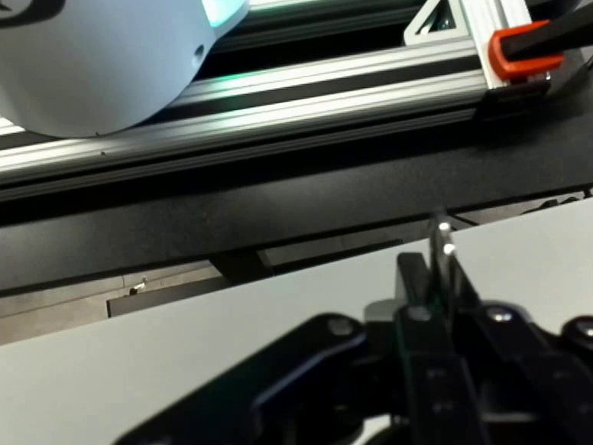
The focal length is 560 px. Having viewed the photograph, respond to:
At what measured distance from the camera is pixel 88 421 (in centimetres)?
27.1

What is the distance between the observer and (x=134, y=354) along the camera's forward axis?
27.9 cm

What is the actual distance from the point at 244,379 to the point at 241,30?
11.17 inches

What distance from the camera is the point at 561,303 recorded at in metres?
0.273

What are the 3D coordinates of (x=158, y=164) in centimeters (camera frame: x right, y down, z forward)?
(-8.1, -3.4, 33.5)

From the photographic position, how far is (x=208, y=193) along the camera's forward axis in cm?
34.3

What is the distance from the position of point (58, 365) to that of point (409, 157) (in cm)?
22.5

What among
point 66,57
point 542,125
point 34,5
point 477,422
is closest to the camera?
point 477,422

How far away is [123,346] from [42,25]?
15.0 cm

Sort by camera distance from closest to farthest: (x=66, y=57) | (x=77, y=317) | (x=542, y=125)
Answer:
1. (x=66, y=57)
2. (x=542, y=125)
3. (x=77, y=317)

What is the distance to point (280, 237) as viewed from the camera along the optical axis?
1.093ft

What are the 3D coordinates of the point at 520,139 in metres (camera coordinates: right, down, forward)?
(0.140, -0.052, 0.343)

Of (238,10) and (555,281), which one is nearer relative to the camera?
(555,281)

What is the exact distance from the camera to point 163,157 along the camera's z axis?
32.7 cm

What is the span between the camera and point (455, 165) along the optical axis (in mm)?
340

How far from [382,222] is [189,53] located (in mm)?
146

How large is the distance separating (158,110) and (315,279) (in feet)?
0.428

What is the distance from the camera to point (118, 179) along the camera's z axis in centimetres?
34.2

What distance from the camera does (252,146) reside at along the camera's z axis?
1.084 feet

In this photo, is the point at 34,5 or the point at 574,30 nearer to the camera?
the point at 34,5

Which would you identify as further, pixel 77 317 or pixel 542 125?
pixel 77 317

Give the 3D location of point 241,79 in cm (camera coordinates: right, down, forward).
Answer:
(-3.1, -8.1, 32.2)

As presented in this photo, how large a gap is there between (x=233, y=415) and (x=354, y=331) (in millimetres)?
35
